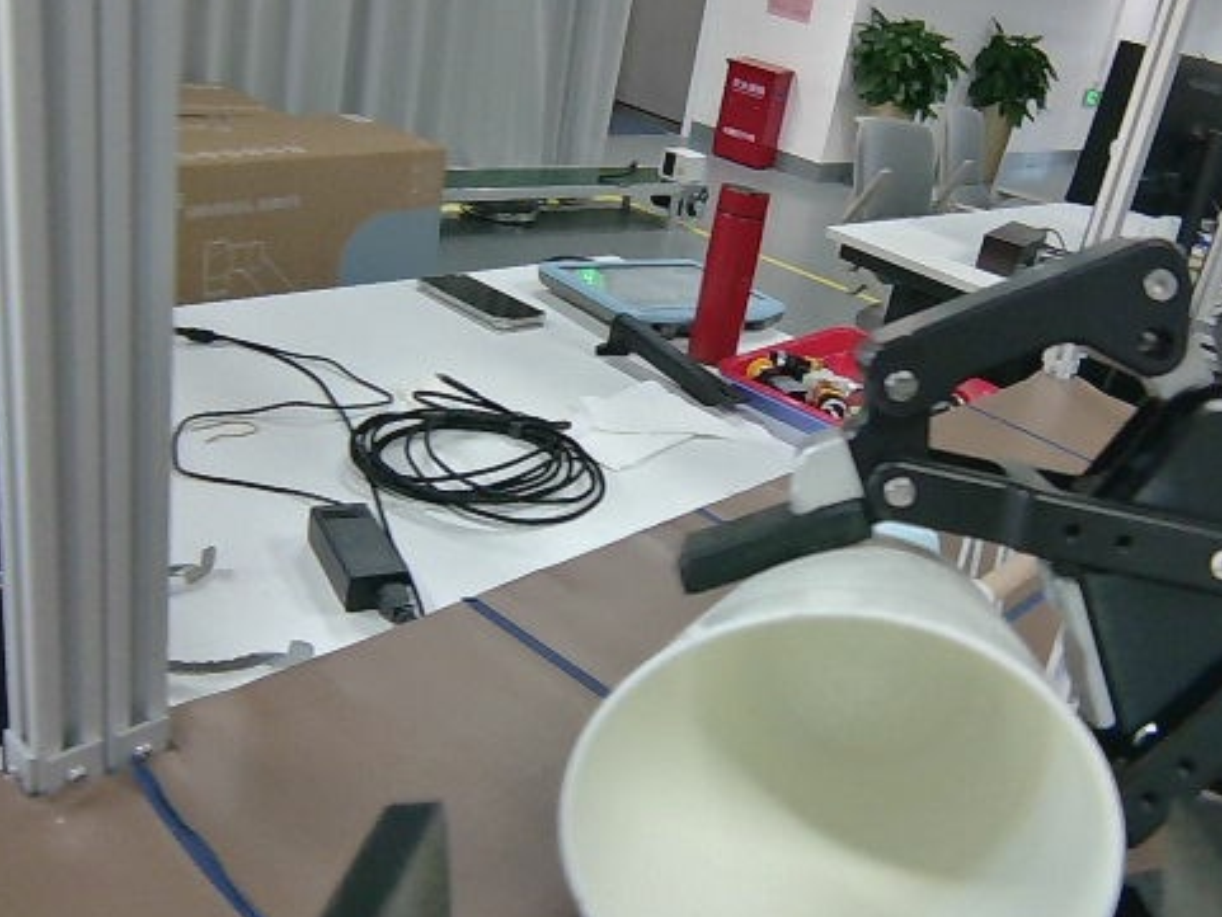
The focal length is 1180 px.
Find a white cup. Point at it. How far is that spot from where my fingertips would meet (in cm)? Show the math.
Where the fingertips would meet: at (819, 823), depth ≈ 16.0 cm
White cup: at (842, 801), depth ≈ 21.3 cm
Ahead = object depth - fingertip depth = 21.3 - 16.0 = 5.3 cm
Right of the fingertips ≈ 0.8 cm
Down from the fingertips ≈ 1.5 cm
Straight-line distance = √(ahead² + right² + down²) = √(5.3² + 0.8² + 1.5²) = 5.6 cm
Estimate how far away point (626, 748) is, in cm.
19.4
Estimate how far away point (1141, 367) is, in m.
0.223
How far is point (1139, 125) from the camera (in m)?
1.331
